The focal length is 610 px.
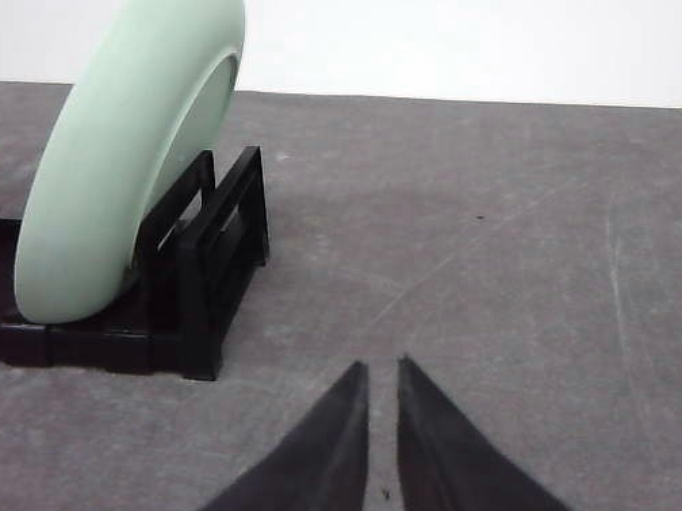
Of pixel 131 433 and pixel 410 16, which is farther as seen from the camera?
pixel 410 16

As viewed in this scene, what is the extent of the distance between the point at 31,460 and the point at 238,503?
0.761 ft

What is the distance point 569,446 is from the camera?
0.883 ft

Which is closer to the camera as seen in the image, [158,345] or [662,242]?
[158,345]

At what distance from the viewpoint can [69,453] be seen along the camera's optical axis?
0.273 m

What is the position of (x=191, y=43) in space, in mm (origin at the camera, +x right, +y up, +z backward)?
(-59, 84, -246)

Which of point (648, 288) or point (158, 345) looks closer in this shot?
point (158, 345)

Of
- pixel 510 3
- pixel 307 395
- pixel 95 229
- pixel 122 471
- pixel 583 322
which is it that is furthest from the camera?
pixel 510 3

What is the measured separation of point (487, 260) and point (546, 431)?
0.479 feet

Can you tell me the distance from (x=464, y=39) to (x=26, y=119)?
1.505ft

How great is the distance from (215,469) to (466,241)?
9.15 inches

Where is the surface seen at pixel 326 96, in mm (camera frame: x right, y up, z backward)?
(-16, 183, -699)

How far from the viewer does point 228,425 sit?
0.284 metres

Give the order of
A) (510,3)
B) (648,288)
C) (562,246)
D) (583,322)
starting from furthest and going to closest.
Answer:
1. (510,3)
2. (562,246)
3. (648,288)
4. (583,322)

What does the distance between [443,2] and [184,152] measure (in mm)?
451

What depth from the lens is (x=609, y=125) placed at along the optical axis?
0.623 m

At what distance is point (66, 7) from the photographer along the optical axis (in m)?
0.691

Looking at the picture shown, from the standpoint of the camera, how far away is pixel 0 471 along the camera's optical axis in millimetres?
265

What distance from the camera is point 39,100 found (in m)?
0.674

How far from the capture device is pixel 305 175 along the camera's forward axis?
0.516 m

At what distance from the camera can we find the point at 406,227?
17.28 inches

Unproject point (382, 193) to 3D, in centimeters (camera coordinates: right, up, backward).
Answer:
(3.3, 4.9, -48.5)

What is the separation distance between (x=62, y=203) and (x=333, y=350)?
0.153 m
